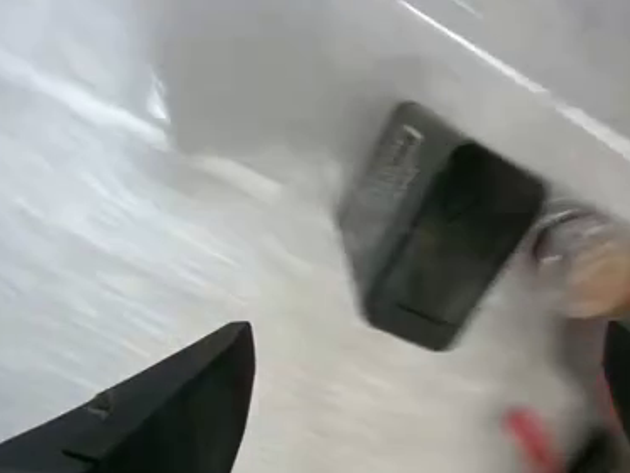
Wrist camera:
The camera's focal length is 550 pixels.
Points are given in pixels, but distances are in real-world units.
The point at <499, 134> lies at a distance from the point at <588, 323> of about 9.5 cm.
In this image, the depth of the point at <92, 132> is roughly 22.3 cm.
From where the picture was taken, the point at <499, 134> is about 22.7 cm away.
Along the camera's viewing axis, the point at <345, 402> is 27.5 cm out.
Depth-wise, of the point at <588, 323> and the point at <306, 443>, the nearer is the point at <588, 323>.
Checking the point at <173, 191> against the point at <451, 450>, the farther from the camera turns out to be the point at <451, 450>.
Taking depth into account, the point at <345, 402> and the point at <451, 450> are 6.9 cm apart.
